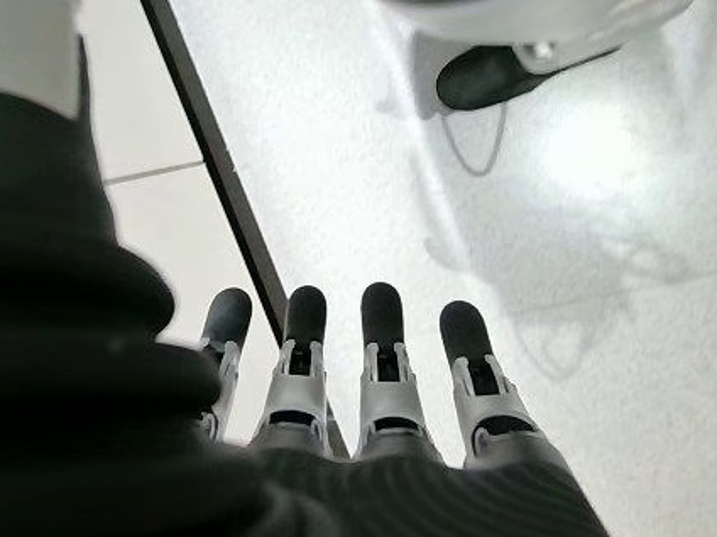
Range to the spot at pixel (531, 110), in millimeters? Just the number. 547
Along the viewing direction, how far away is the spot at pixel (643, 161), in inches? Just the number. 21.2
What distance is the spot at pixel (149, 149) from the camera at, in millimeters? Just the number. 516
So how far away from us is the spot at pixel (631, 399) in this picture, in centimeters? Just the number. 62.0
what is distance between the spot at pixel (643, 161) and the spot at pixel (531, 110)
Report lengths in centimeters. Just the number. 11.5
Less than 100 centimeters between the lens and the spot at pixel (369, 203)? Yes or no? yes
